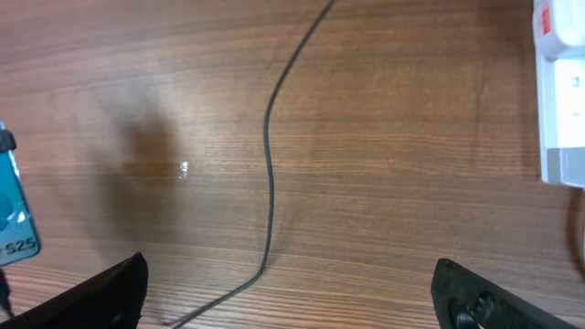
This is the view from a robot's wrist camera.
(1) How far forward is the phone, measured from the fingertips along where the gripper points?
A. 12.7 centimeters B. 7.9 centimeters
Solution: A.
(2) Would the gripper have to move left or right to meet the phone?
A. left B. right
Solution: A.
